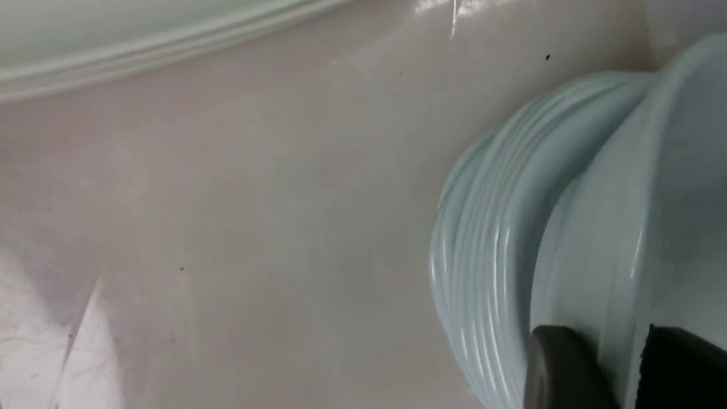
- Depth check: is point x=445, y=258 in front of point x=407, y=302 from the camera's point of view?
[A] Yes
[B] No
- [A]
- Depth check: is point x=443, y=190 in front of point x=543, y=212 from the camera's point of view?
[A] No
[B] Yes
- [A]
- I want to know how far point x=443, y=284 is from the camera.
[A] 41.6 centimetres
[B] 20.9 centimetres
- [B]
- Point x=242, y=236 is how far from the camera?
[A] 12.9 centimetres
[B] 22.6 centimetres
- [B]
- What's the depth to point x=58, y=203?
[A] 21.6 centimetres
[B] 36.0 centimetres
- [A]
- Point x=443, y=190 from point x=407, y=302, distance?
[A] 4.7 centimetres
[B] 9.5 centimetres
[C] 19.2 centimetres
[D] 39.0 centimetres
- [A]
